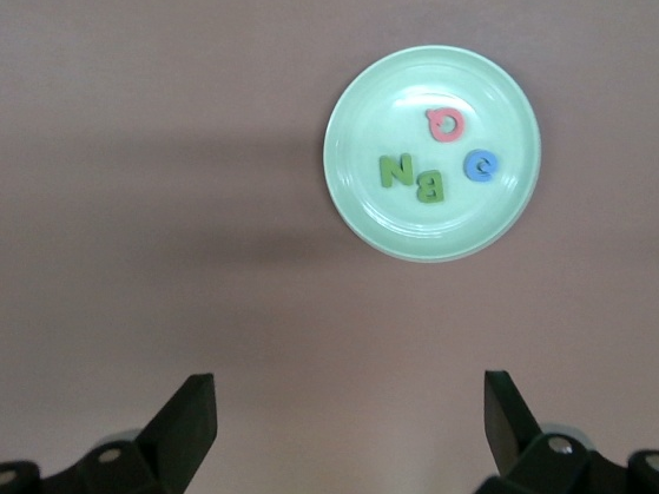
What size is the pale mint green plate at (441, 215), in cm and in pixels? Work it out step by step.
Real span ≈ 19.7 cm
Opposite edges: (432, 46), (432, 261)
Span in pixels = 261 − 46 = 215 px
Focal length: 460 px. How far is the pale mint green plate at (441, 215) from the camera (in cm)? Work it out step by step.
Distance = focal length × real span / span in pixels = 460 × 19.7 / 215 = 42.1 cm
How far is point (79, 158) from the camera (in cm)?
43.7
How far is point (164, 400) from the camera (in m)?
0.507
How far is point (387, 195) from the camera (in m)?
0.444
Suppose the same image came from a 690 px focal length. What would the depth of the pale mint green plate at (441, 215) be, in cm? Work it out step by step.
Distance = focal length × real span / span in pixels = 690 × 19.7 / 215 = 63.2 cm
